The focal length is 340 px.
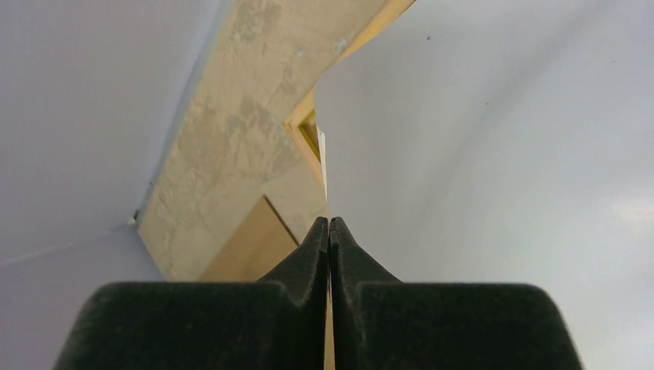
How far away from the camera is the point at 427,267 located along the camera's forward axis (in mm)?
232

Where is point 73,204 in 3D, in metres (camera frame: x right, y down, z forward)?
(-0.411, 0.022, 0.524)

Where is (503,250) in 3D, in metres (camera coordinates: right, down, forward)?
(0.114, 0.040, 0.223)

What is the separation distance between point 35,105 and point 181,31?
17.2cm

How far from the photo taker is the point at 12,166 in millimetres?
397

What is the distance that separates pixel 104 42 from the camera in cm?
34.0

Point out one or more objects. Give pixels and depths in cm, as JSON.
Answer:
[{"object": "thin white sheet", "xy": [493, 146], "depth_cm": 21.8}]

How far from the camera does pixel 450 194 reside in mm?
228

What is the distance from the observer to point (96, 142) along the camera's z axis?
44.8cm

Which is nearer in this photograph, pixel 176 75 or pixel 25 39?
pixel 25 39

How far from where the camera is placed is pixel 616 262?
0.661 ft

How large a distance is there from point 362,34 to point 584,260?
0.226 metres

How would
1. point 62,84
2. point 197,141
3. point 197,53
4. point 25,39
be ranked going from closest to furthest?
point 25,39, point 62,84, point 197,53, point 197,141

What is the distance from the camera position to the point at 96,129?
1.405ft

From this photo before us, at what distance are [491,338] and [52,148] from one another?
53.0 cm

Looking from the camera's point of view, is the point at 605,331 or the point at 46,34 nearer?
the point at 605,331

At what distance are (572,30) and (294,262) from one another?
211mm

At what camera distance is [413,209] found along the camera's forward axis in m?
0.232
